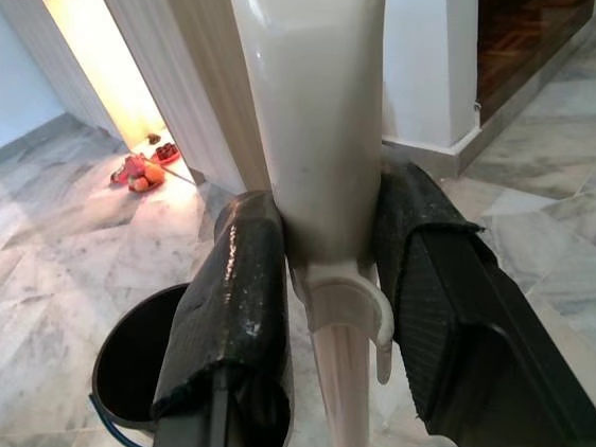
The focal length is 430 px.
Length of the straight line joining the surface at 514,221 and the surface at 333,141?
(A) 71.3 centimetres
(B) 120.2 centimetres
(C) 42.3 centimetres
B
Length of the straight line joining the surface at 350,182 and the surface at 557,195?
(A) 129.1 centimetres
(B) 254.8 centimetres
A
Length of the straight line joining the surface at 485,247 and the surface at 162,30?
(A) 196.7 centimetres
(B) 123.0 centimetres
B
what depth is the surface at 374,126 at
(A) 7.1 centimetres
(B) 3.5 centimetres
A
Find the depth of the surface at 514,221.
(A) 23.5 centimetres
(B) 51.6 centimetres
(C) 10.7 centimetres
(D) 113.2 centimetres
D
How far away from the viewer does the surface at 350,182 sit?
(A) 7.3 centimetres
(B) 15.8 centimetres
A
If you measured from the camera, would the surface at 162,30 or the surface at 333,141 be closer?
(A) the surface at 333,141
(B) the surface at 162,30
A
What distance separates the surface at 557,195 from the camera?
(A) 247.7 centimetres
(B) 116.4 centimetres
B
